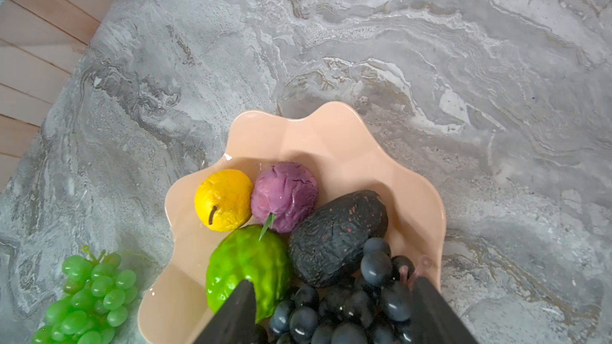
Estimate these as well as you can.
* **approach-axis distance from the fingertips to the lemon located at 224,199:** 5 inches
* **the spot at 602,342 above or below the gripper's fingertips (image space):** below
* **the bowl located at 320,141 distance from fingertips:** 6 inches
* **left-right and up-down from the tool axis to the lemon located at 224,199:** left: 3 inches; down: 2 inches
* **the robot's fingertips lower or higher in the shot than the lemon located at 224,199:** lower
